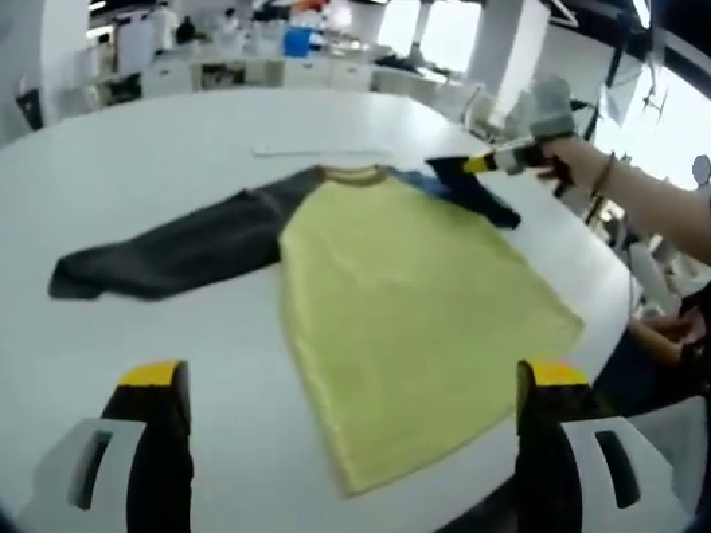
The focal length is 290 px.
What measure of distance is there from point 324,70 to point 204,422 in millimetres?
2473

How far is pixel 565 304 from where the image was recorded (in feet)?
1.106

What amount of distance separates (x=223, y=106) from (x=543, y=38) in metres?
4.837

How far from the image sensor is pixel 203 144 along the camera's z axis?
465mm

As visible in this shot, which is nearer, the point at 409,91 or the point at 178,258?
the point at 178,258

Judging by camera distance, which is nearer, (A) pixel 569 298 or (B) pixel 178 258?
(B) pixel 178 258

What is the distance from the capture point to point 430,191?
46.8cm

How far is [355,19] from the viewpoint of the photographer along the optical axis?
4.111 metres

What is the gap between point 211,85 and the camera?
3195mm

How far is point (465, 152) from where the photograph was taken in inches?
27.48

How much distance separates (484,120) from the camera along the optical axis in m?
3.170

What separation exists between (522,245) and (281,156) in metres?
0.446

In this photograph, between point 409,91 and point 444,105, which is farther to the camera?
point 409,91

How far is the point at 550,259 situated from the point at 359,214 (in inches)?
13.24

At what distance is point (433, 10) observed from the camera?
3660mm

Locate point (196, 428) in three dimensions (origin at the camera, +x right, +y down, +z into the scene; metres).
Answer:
(-0.116, 0.123, 0.163)

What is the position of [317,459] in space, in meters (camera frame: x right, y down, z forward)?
(-0.026, 0.140, 0.171)

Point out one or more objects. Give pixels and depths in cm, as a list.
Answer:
- yellow shirt [407,318]: 27.7 cm
- dark sleeve [165,255]: 26.3 cm
